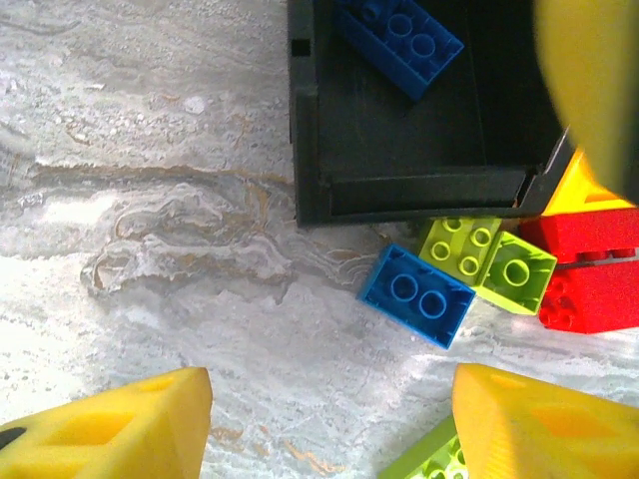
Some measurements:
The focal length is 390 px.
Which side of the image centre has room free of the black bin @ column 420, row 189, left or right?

Left

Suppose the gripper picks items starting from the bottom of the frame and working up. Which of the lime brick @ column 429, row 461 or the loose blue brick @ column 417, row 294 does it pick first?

The lime brick

